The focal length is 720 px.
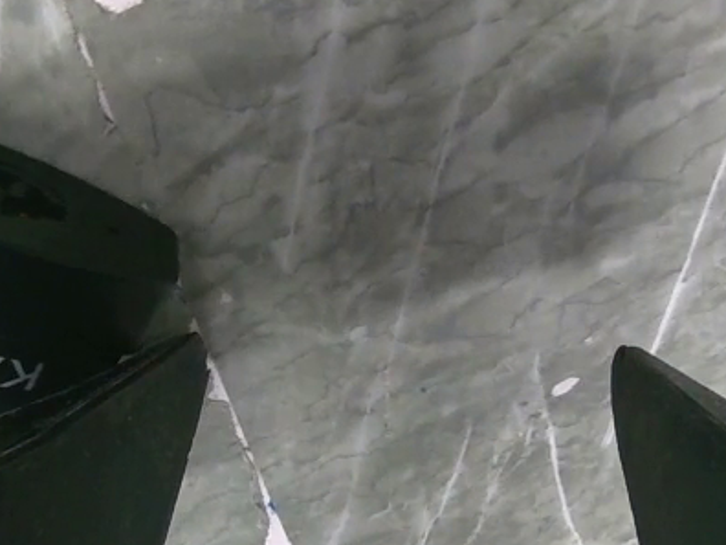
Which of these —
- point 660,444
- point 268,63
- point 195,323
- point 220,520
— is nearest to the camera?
point 660,444

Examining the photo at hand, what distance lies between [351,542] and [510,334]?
2.97 inches

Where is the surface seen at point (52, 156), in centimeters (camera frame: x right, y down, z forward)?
(-5.4, -2.0, 13.2)

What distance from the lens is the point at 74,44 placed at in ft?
0.406

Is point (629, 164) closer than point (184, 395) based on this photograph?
No

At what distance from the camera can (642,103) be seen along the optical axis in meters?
0.157

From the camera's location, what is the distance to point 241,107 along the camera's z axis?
0.136m

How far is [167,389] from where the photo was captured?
13.3 cm

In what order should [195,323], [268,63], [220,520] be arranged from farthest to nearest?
1. [220,520]
2. [195,323]
3. [268,63]

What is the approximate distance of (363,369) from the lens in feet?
0.568

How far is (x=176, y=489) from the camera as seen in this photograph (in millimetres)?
139

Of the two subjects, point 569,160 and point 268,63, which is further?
point 569,160

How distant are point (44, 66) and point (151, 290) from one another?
0.041 meters

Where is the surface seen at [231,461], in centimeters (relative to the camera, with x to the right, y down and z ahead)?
(-3.1, 4.5, 17.6)

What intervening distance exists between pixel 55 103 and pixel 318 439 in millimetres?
97

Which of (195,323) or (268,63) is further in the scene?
(195,323)

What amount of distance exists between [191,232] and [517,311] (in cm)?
8.1

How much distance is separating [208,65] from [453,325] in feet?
0.270

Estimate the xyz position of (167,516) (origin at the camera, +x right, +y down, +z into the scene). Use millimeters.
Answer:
(-36, 45, 135)

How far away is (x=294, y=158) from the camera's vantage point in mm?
143

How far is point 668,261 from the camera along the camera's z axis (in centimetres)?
18.2

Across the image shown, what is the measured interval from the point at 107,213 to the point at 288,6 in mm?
49

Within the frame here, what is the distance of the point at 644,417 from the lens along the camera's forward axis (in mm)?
120
